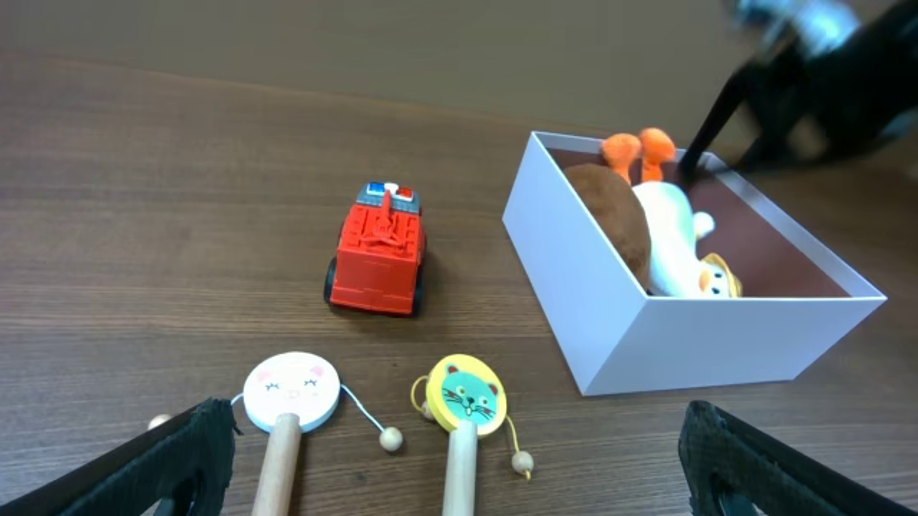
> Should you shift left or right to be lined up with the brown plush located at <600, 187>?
right
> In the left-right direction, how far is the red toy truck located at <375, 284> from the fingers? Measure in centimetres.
left: 5.1 centimetres
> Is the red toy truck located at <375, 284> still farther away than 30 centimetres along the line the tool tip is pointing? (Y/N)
N
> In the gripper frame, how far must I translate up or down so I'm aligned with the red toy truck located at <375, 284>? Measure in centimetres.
down: 6.6 centimetres
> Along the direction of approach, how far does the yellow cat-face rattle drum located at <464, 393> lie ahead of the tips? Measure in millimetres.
134 millimetres
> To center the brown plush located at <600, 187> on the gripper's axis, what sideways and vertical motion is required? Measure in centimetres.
right: 10.6 centimetres, down: 3.3 centimetres
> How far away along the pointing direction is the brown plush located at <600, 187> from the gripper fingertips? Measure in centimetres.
26.9 centimetres
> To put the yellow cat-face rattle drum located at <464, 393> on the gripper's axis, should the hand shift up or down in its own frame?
down
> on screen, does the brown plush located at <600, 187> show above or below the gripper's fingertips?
above
